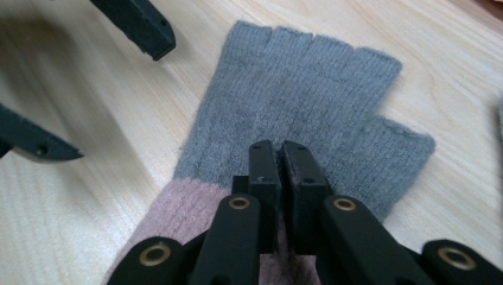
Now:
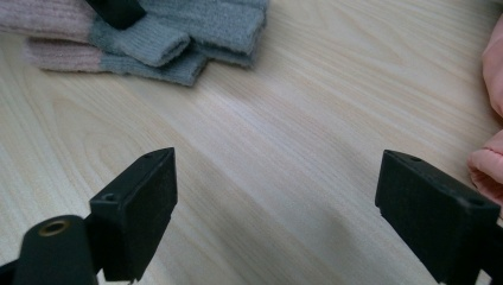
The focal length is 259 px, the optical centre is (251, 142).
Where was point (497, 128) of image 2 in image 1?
out of view
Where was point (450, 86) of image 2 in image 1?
out of view
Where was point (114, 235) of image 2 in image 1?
on the gripper
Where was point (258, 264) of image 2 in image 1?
out of view
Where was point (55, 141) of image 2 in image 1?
out of view
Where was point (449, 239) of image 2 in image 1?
on the gripper
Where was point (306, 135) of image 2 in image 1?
out of view
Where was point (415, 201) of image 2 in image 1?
on the gripper
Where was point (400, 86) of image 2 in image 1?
out of view
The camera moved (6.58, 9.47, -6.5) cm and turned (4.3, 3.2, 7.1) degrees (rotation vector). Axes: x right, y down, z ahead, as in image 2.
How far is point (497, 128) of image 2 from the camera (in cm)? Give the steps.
In image 1: out of view, so can't triangulate
Estimated depth ≈ 14.1 cm
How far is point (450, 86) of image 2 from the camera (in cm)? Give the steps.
In image 1: out of view, so can't triangulate
Estimated depth ≈ 15.7 cm
